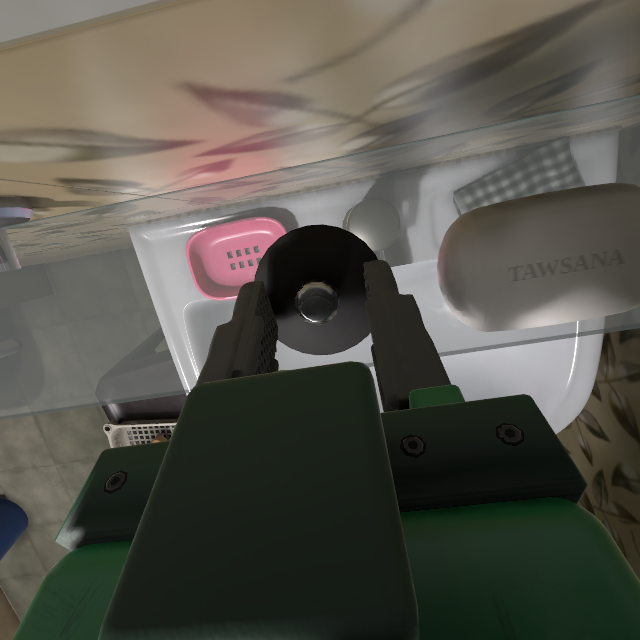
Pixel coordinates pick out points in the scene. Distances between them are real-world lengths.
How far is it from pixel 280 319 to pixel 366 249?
5.4 cm

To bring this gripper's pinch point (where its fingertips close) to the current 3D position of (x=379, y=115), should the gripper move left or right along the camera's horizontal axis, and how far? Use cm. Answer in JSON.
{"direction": "right", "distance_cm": 2.6}

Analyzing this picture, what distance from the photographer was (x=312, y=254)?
0.532 feet

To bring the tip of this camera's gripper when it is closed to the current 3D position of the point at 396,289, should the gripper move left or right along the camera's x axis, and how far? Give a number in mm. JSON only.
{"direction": "right", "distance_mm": 29}

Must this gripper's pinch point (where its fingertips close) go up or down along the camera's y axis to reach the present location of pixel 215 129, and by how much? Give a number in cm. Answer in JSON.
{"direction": "up", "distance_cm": 5.9}

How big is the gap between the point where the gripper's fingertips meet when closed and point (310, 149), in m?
0.09

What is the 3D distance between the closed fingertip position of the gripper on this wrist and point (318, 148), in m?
0.09

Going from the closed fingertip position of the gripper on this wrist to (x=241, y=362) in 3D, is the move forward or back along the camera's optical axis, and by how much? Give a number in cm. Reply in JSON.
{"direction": "back", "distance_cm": 4.8}

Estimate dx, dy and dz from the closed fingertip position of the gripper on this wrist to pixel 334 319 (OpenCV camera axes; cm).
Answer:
(0.8, 1.0, 1.2)

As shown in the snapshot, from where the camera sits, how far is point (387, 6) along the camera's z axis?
0.07m

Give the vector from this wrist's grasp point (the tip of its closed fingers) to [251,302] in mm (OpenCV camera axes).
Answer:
(-26, 3, -20)

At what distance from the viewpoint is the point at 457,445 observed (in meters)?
0.06

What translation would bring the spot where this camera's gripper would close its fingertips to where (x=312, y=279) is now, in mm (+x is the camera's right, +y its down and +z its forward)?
(-2, -7, -7)

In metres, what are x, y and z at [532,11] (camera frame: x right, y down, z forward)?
(0.051, -0.074, 0.083)

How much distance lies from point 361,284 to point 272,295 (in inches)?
1.71

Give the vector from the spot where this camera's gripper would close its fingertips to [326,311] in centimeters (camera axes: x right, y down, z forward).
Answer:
(0.4, 0.7, -0.8)

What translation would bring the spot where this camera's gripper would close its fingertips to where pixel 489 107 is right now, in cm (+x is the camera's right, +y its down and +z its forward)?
(8.5, -9.5, 1.3)

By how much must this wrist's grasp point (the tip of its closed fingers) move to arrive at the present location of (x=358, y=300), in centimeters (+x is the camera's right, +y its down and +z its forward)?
(1.9, 0.1, 0.9)

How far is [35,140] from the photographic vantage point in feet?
0.34

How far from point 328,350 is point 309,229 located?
0.06 m
